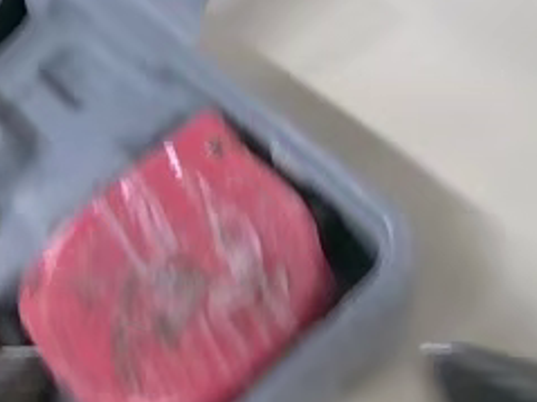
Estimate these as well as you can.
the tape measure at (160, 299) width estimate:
5.7cm
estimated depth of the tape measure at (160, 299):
16.5cm
